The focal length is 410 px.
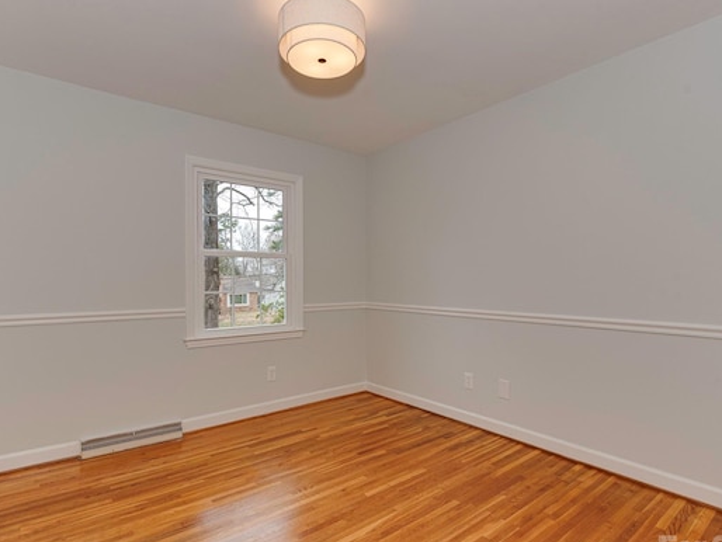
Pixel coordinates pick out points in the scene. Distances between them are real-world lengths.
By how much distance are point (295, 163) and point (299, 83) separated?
1.09 metres

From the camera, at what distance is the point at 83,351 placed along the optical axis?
9.04 ft

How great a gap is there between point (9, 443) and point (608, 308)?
3829mm

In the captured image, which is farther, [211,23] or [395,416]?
[395,416]

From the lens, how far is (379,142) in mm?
3948

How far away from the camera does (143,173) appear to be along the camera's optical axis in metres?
3.03

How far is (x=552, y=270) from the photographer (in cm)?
279

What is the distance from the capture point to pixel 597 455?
252 cm

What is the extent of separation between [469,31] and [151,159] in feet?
7.75

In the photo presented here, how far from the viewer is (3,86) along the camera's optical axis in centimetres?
252

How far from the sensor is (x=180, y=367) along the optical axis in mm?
3140

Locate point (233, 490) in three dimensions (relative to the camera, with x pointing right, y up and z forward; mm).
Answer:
(-722, -1244, 2255)

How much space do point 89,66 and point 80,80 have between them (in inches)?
9.5

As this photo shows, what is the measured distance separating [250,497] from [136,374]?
54.6 inches

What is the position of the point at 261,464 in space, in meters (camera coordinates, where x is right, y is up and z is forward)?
(-0.64, -1.25, 2.59)

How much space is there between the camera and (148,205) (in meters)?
3.04

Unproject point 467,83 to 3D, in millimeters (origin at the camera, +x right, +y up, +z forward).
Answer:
(714, 1269, 2802)

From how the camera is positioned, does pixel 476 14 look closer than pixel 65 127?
Yes

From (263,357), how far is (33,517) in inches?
72.1

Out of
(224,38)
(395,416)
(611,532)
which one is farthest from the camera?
(395,416)

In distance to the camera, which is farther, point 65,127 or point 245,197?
point 245,197

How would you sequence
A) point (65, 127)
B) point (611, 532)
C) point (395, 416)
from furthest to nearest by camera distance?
point (395, 416) > point (65, 127) > point (611, 532)

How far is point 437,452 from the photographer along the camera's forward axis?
9.08 ft
